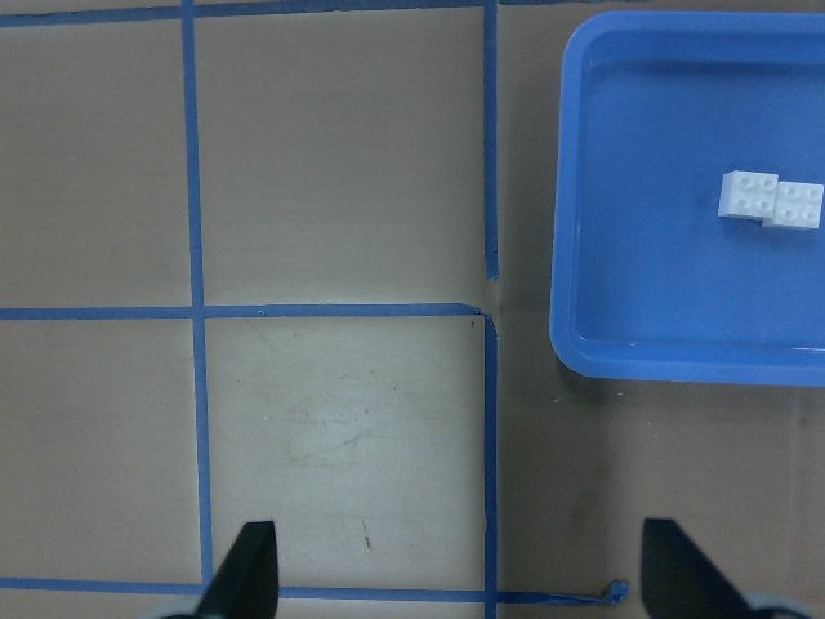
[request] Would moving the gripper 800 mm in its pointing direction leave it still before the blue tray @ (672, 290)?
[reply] Nope.
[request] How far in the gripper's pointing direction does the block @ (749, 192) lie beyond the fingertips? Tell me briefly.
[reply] 297 mm ahead.
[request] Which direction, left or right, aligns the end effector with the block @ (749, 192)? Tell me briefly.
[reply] Looks like right.
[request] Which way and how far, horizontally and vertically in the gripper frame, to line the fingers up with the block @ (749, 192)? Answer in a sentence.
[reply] Move 231 mm right and 113 mm up.
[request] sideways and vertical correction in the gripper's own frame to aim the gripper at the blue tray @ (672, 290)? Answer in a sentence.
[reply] Shift 186 mm right and 39 mm up.
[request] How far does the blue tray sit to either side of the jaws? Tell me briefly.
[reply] Looks like 186 mm right.
